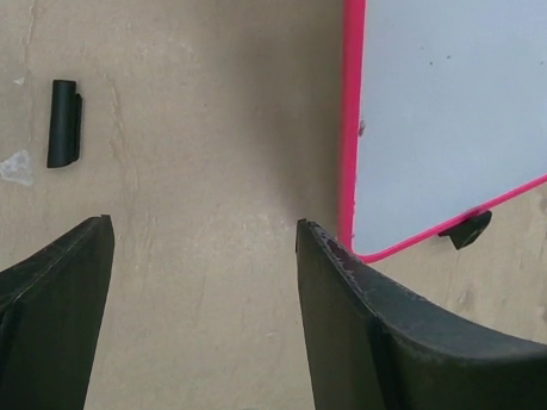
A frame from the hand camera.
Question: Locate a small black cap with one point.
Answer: 63,123

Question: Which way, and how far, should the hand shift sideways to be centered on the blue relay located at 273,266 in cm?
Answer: not in view

